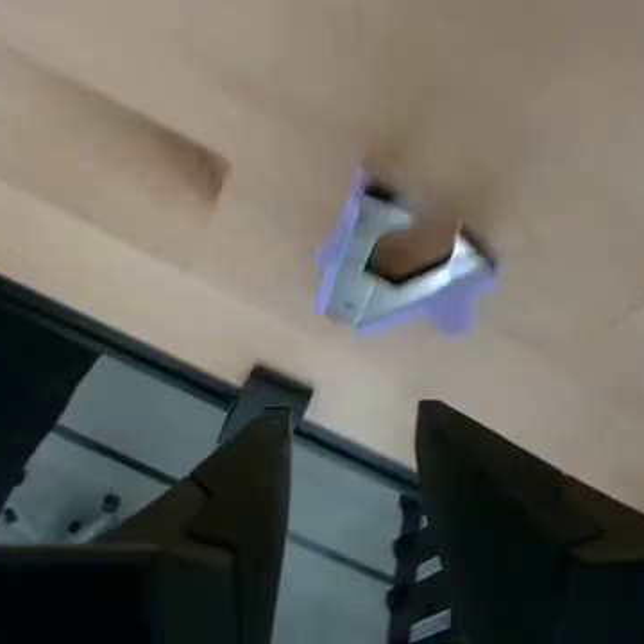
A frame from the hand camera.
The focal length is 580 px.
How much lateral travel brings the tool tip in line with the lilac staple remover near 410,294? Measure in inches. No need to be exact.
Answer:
1 in to the right.
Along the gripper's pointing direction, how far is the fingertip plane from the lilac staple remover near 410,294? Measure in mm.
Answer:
64 mm more.
